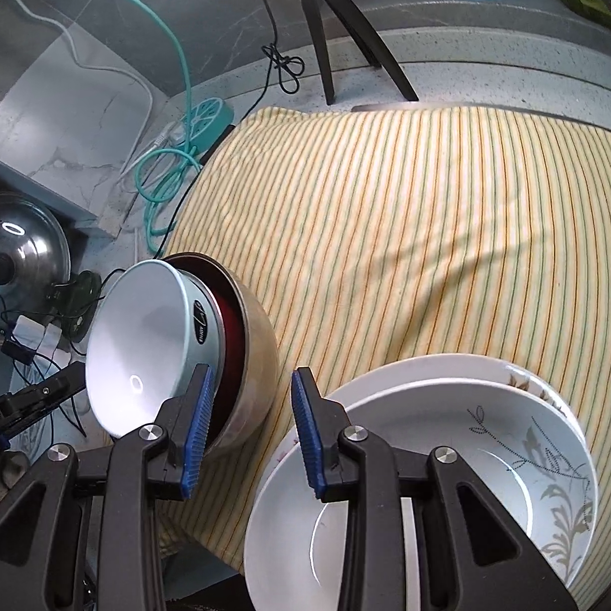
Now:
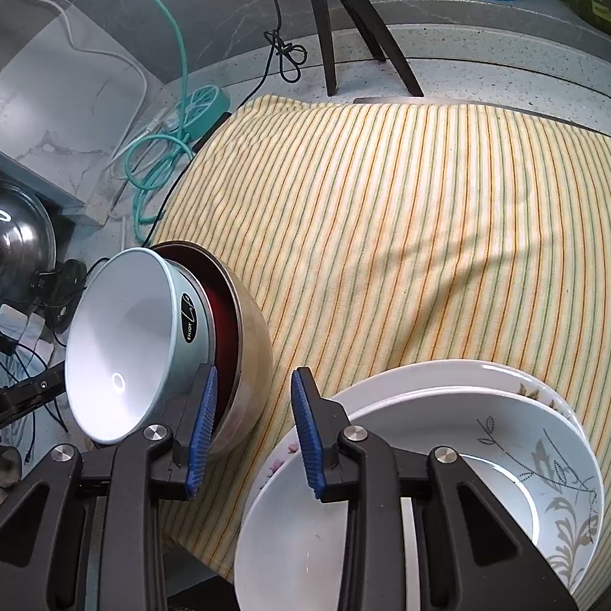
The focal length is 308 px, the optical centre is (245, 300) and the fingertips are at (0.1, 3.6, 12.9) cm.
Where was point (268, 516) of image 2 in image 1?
[274, 512]
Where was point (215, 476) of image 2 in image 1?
[228, 470]
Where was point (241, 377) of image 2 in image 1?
[248, 376]
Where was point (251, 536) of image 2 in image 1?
[259, 532]
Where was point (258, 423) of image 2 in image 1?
[267, 417]
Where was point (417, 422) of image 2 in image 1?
[411, 411]
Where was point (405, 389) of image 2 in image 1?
[401, 381]
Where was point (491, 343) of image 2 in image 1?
[484, 338]
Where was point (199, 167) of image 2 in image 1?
[206, 179]
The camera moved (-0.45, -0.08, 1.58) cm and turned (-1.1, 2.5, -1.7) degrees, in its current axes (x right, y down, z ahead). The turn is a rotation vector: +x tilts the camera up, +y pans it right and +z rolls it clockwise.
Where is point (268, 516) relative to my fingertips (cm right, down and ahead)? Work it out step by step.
Same point in image 1: (274, 512)
Lens distortion: too large to triangulate
Depth by eye ~ 12.6 cm
Right of the camera ~ 1.1 cm
Down from the camera ~ 10.8 cm
Offset = (right, down, depth) - fingertips = (1.1, 10.8, 12.6) - (0.1, 3.6, 12.9) = (1.0, 7.2, -0.3) cm
Between the fingers? no
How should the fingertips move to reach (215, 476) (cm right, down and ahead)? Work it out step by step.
Same point in image 1: (228, 470)
Lens distortion: too large to triangulate
Depth by eye ~ 20.4 cm
Right of the camera ~ -2.3 cm
Down from the camera ~ 13.3 cm
Offset = (right, down, depth) - fingertips = (-2.3, 13.3, 20.4) - (0.1, 3.6, 12.9) = (-2.4, 9.7, 7.5) cm
Between the fingers? no
